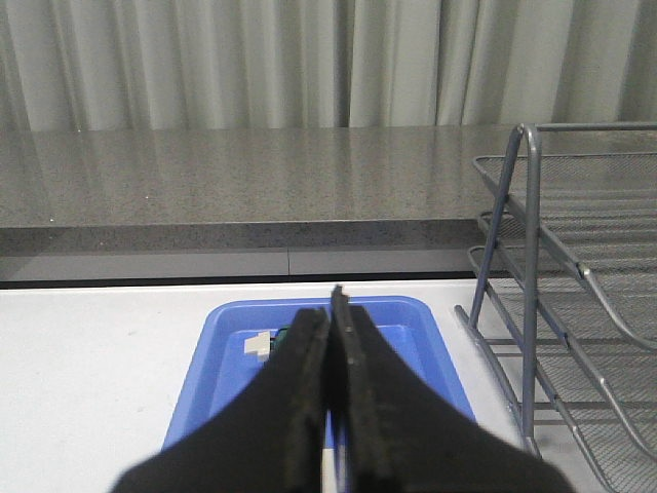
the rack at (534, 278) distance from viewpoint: 41.3 centimeters.
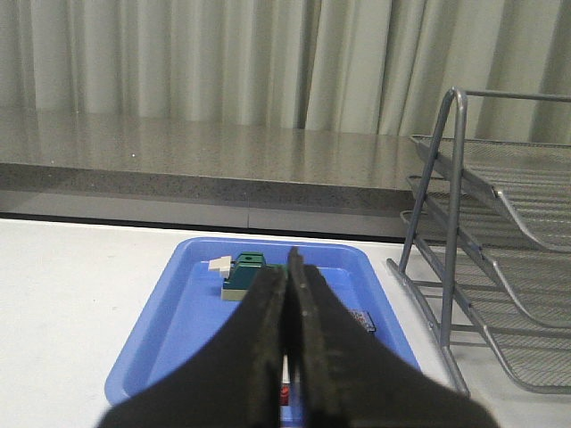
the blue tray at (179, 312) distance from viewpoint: 49.7 centimeters.
